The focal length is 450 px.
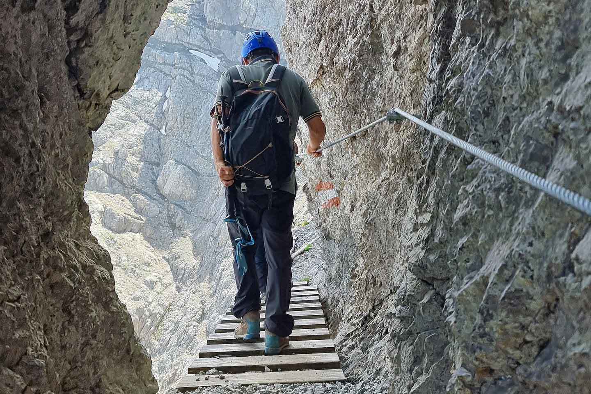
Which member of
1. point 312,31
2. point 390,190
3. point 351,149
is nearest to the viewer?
point 390,190

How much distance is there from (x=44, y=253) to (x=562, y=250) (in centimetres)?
162

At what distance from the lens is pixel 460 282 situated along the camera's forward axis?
1398mm

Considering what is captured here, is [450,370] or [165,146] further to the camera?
[165,146]

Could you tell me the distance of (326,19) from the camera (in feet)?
14.4

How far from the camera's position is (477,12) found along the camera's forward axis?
1.49 meters

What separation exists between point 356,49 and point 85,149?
6.78 feet

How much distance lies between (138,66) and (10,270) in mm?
1665

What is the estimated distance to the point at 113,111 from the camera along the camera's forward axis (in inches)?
1965

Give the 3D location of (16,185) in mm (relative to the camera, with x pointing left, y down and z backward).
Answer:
(940, -39, -1531)

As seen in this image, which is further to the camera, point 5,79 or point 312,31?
point 312,31

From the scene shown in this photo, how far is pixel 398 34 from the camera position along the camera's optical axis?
272 centimetres

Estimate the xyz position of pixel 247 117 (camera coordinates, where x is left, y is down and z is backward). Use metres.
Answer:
(0.31, -0.51, -2.91)

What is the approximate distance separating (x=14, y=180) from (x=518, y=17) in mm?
1649

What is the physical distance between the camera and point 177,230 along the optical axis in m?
45.9

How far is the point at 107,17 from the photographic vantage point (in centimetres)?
222

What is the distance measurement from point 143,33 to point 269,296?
6.11ft

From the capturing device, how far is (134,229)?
43.2 m

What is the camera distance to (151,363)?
7.75 ft

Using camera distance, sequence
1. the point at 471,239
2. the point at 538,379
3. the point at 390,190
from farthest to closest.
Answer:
the point at 390,190
the point at 471,239
the point at 538,379

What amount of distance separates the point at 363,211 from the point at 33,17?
2443mm

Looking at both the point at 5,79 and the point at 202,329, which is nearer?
the point at 5,79

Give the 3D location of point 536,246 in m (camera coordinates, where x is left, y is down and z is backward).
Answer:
(-0.56, 0.11, -1.06)
